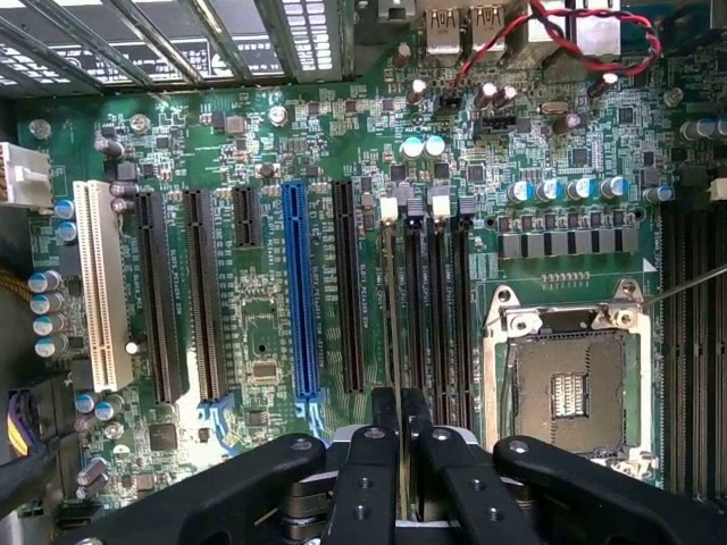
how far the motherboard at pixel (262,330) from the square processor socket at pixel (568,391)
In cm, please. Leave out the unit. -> 13.9
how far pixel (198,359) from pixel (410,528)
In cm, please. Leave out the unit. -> 13.4
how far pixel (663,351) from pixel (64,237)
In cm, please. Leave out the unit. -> 26.5
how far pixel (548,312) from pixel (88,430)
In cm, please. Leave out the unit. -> 21.1
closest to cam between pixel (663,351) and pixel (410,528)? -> pixel (410,528)
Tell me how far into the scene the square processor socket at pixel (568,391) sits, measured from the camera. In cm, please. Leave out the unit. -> 20.0
